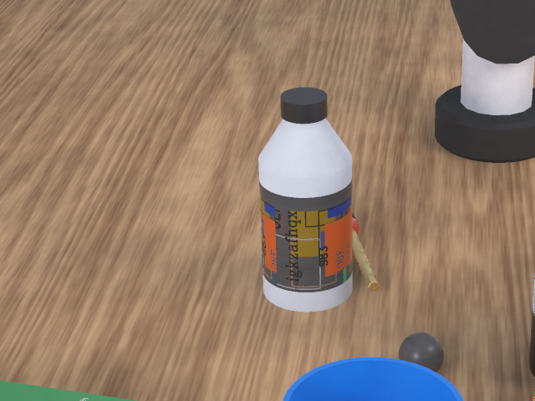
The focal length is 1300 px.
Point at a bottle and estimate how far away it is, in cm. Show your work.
Location: (306, 207)
Edge pixels: (304, 87), (306, 311)
Size in the image = sqrt((306 - 304)^2 + (311 - 87)^2) = 224 px
Actual size: about 14.9 cm
Distance = focal length * actual size / size in the image = 1300 * 14.9 / 224 = 86.5 cm
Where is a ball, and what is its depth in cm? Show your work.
Location: (422, 351)
Edge pixels: (402, 342), (443, 356)
Size in the image = sqrt((443 - 402)^2 + (356 - 342)^2) = 43 px
Actual size: about 2.6 cm
Distance = focal length * actual size / size in the image = 1300 * 2.6 / 43 = 78.6 cm
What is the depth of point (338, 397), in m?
0.664
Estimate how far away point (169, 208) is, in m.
1.006
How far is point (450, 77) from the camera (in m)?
1.236
